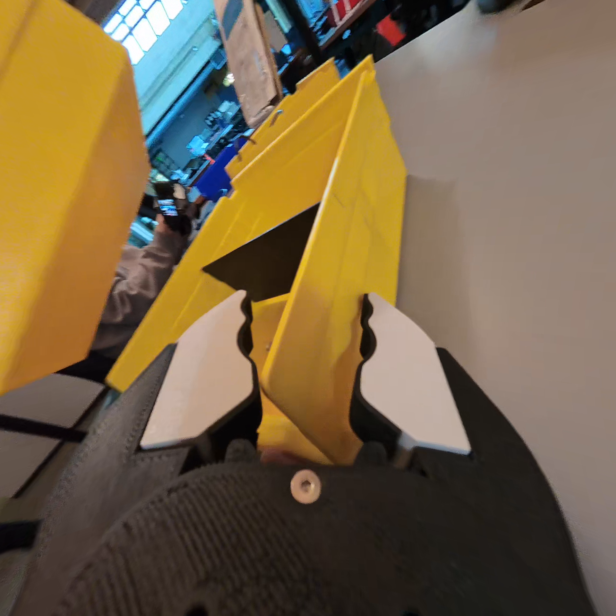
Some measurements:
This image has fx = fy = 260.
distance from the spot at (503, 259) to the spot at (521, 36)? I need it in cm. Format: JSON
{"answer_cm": 30.7}
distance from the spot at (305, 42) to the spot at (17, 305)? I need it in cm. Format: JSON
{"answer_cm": 143.3}
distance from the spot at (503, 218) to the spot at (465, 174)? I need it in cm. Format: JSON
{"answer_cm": 7.1}
